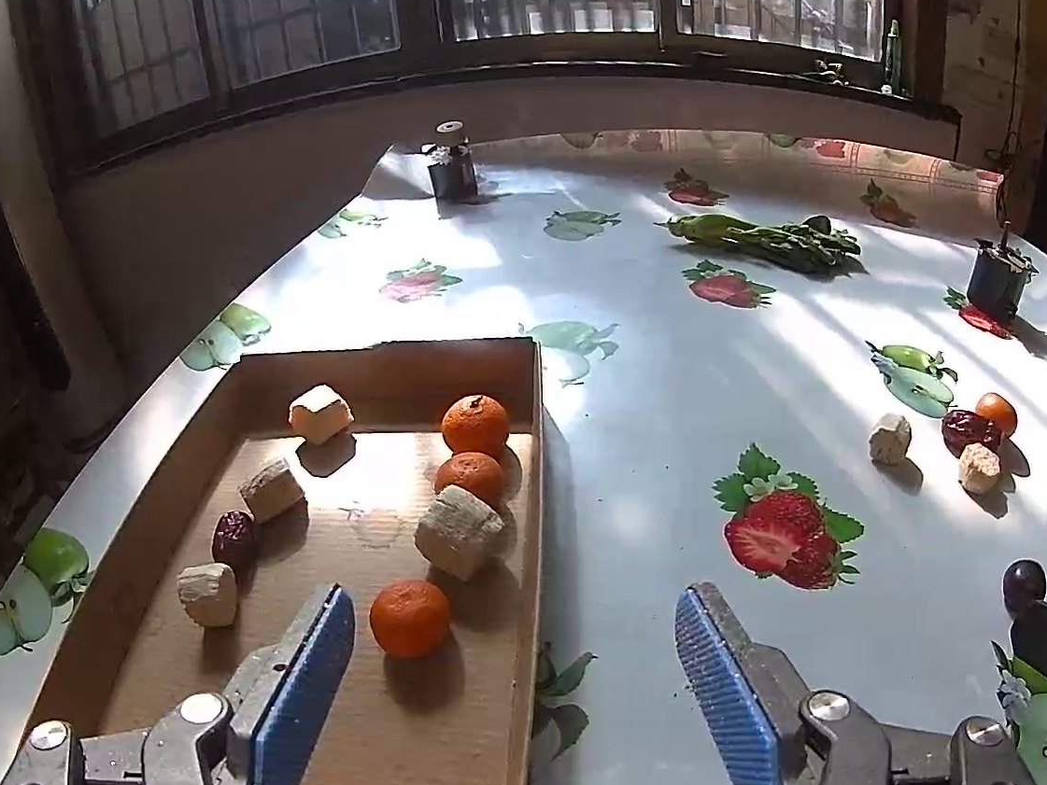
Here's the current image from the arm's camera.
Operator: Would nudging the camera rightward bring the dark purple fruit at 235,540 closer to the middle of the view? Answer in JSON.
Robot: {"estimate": "no"}
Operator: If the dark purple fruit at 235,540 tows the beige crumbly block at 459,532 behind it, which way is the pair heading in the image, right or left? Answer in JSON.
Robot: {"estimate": "left"}
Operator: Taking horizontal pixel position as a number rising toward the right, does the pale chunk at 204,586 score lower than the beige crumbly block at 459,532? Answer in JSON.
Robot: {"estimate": "yes"}
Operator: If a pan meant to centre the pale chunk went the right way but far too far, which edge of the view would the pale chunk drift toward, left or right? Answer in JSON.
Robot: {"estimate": "right"}
